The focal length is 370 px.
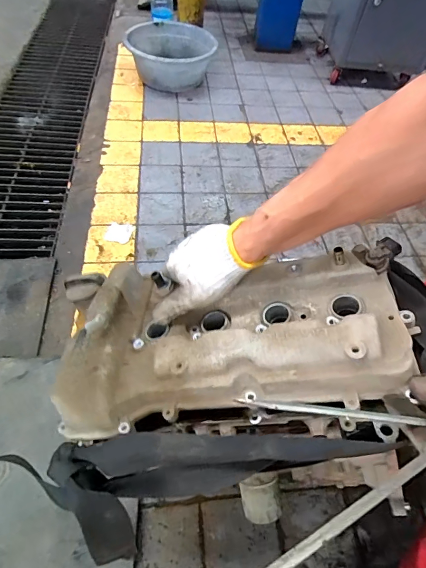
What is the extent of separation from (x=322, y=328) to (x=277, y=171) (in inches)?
45.60

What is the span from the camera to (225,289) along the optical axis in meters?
0.416

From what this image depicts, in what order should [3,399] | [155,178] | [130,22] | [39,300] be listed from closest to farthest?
1. [3,399]
2. [39,300]
3. [155,178]
4. [130,22]

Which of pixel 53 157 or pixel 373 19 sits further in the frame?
pixel 373 19

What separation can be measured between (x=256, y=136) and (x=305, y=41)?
1321 mm

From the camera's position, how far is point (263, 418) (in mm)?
439

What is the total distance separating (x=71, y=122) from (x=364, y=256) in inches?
61.76

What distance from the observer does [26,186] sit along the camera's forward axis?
1.316 meters

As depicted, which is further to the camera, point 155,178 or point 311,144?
point 311,144

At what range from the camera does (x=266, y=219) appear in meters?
0.365

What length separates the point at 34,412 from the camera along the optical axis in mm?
838

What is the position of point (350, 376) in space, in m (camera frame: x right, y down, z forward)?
(0.133, 0.088, 0.362)

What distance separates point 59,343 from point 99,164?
0.735 meters

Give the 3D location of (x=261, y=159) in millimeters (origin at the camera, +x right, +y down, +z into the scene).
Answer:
(197, -508, 1464)

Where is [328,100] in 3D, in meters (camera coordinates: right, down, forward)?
(0.586, -0.932, 1.793)

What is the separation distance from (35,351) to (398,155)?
932 mm

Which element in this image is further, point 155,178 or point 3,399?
point 155,178

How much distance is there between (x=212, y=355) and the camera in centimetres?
39.0

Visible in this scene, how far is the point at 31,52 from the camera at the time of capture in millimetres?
1847

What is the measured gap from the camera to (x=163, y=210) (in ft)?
4.100

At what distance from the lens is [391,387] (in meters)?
0.368

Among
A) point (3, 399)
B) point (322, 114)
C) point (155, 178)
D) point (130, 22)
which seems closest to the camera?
point (3, 399)

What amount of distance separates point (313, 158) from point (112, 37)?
1409mm
